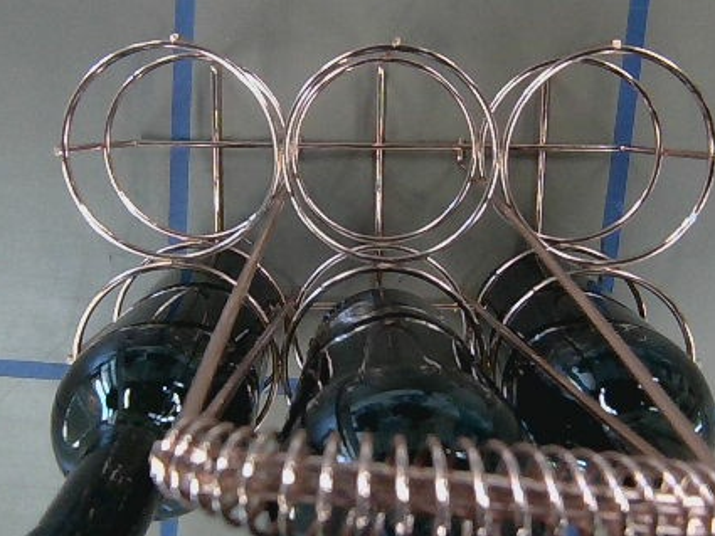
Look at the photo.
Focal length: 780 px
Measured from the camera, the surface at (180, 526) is 463 millimetres away.
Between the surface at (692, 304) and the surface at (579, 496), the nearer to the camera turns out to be the surface at (579, 496).
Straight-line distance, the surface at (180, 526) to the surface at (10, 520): 100 millimetres.
